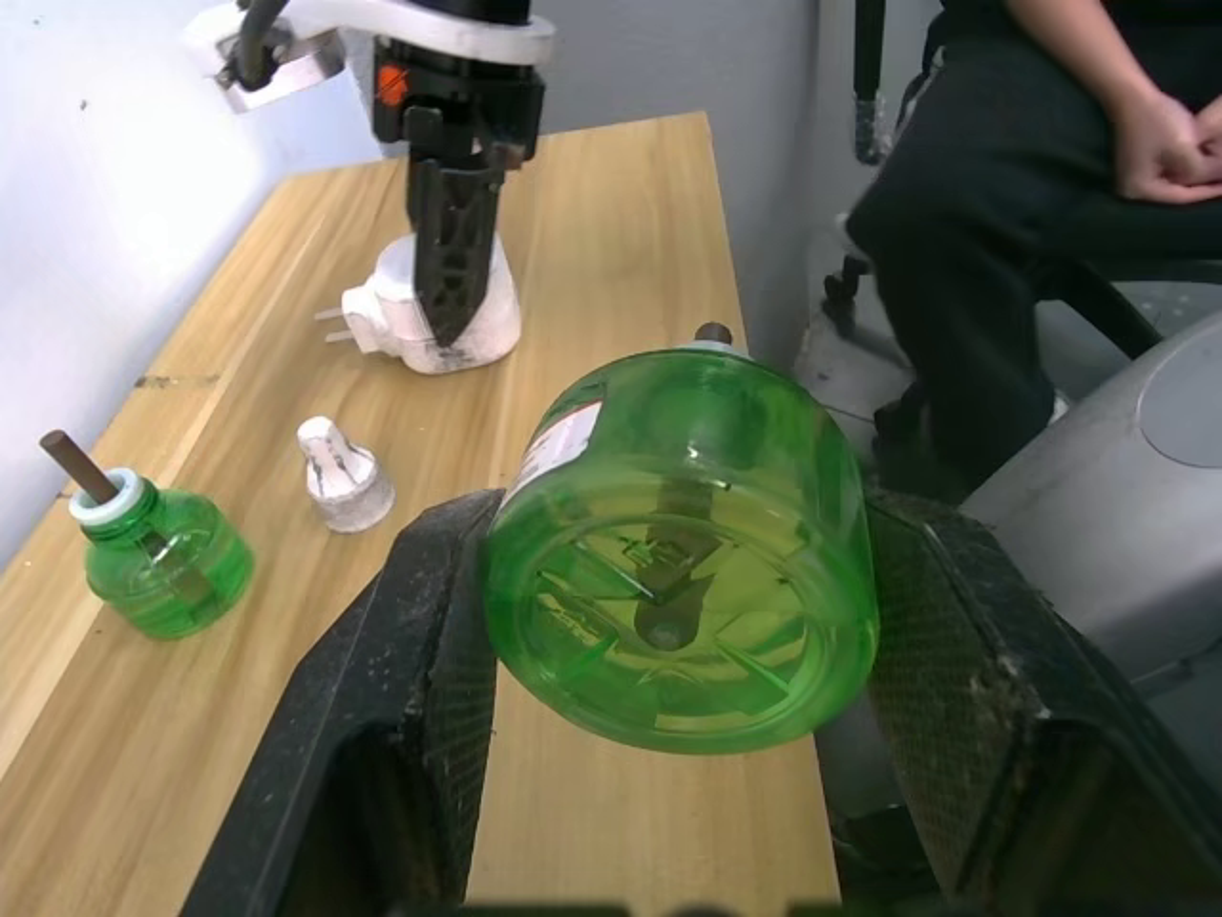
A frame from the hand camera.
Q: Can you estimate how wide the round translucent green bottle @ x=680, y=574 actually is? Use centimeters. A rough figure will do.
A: 4
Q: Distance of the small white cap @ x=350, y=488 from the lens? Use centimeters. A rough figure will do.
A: 26
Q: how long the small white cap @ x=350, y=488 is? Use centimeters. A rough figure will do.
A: 4
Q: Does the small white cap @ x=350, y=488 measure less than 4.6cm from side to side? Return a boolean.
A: true
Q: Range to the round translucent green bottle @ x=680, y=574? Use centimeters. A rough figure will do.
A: 8
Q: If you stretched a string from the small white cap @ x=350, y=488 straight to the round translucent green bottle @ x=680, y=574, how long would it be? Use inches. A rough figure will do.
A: 8
